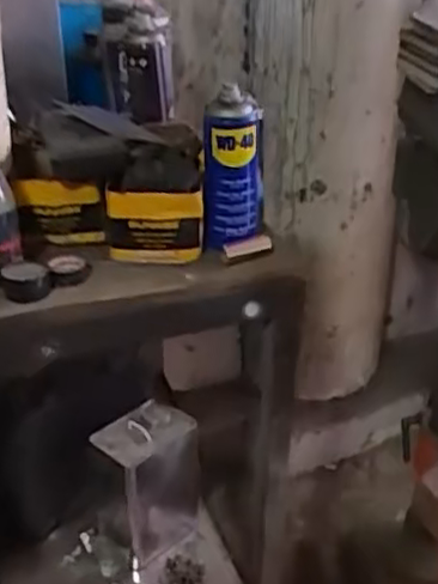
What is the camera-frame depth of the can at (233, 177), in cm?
93.4
